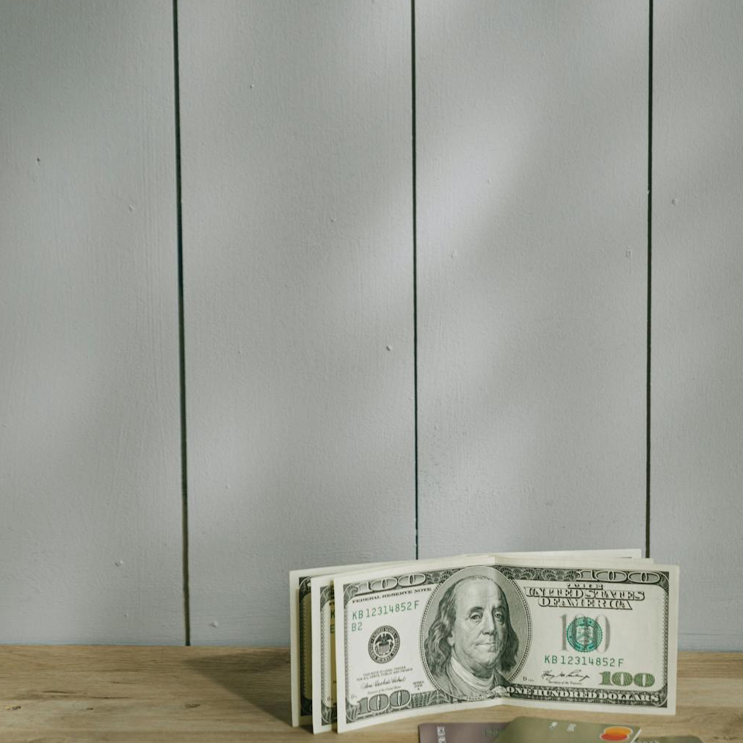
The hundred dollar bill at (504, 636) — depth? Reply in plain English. Somewhere near 0.630 metres.
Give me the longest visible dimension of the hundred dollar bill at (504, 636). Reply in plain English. About 0.155 metres, I think.
